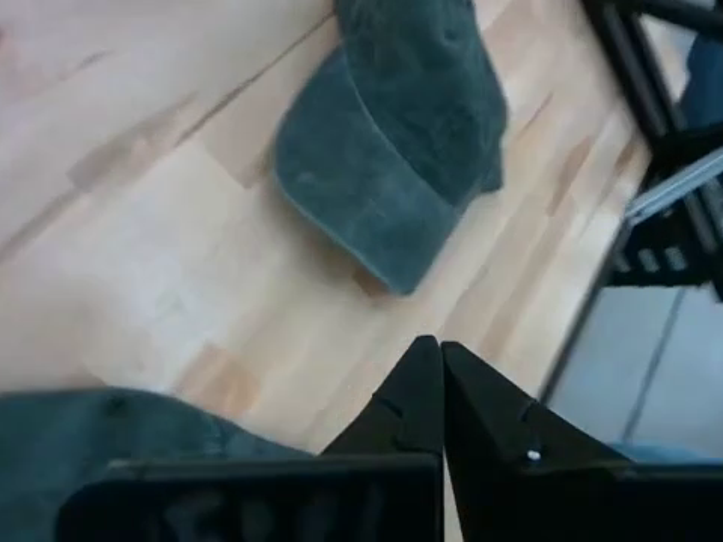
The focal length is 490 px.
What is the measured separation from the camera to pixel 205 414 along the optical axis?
0.918 ft

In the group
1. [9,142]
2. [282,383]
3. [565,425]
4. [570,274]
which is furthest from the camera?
[570,274]

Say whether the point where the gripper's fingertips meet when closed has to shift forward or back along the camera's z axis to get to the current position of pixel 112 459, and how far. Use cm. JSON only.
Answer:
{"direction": "forward", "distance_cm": 13.4}

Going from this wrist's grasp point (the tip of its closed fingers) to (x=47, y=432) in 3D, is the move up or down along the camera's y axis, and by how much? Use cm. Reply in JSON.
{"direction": "down", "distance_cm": 5.2}

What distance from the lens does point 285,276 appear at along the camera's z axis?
1.032 ft

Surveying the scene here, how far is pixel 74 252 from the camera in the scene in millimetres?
253

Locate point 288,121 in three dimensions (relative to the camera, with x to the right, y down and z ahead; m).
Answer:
(-0.045, -0.095, 0.314)

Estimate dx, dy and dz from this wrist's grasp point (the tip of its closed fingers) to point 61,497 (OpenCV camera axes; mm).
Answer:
(-149, 79, 113)

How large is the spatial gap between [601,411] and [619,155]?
6.069 ft

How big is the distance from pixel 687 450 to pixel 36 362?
10.242 ft

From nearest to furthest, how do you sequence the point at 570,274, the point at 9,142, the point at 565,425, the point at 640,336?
the point at 565,425 < the point at 9,142 < the point at 570,274 < the point at 640,336

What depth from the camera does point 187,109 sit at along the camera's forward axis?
0.285 m

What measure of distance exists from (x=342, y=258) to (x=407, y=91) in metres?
0.117

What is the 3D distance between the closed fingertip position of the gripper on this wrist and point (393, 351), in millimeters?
254

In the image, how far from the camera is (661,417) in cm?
235.3

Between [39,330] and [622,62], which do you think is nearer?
[39,330]

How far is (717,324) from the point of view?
2.744 m

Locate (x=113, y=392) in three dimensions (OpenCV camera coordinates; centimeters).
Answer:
(-12.4, 6.1, 25.4)

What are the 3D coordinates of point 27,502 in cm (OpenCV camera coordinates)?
(-13.9, 9.7, 21.3)

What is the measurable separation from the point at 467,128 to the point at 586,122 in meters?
0.277

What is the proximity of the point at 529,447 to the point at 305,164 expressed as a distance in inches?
10.24

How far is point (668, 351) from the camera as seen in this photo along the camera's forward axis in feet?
7.865

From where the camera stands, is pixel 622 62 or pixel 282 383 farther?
pixel 622 62

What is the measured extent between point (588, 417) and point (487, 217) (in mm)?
1920

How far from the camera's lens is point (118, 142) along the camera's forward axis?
26.5cm

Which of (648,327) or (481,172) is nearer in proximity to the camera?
(481,172)

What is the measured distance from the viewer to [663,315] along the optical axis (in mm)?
2387
